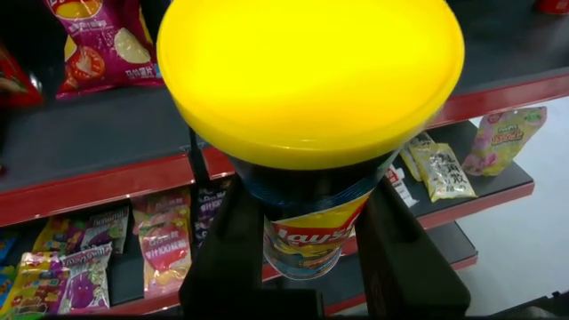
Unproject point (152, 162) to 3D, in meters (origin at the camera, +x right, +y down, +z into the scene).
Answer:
(-0.160, -0.004, 0.347)

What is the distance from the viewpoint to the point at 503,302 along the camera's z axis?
3.612 feet

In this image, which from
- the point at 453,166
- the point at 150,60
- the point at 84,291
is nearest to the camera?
the point at 150,60

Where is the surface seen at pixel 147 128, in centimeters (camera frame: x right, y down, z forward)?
(-18.5, -5.0, 38.6)

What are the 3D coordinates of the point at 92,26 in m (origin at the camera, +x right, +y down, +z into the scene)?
(-0.264, -0.191, 0.393)

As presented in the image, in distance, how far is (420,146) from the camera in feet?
2.913

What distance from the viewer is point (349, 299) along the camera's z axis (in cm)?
101.3

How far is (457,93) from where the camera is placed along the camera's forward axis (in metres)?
0.414

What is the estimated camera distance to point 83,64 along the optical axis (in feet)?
1.338

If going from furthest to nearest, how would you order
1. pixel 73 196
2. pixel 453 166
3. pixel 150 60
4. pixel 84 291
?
pixel 453 166 → pixel 84 291 → pixel 150 60 → pixel 73 196

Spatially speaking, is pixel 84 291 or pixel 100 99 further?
pixel 84 291

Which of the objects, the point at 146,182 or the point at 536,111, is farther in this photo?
the point at 536,111

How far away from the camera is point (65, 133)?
38.5 cm

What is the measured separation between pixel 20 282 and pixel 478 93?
3.256 feet

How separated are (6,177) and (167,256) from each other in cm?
38.8

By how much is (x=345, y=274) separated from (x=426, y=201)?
1.435ft

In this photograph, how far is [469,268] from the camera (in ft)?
3.828

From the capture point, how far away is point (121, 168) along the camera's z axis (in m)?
0.342

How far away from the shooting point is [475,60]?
1.551ft

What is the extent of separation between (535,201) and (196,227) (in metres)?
1.546

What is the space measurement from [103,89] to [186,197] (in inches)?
15.48

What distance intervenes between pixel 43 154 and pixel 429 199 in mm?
826

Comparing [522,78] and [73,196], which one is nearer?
[73,196]
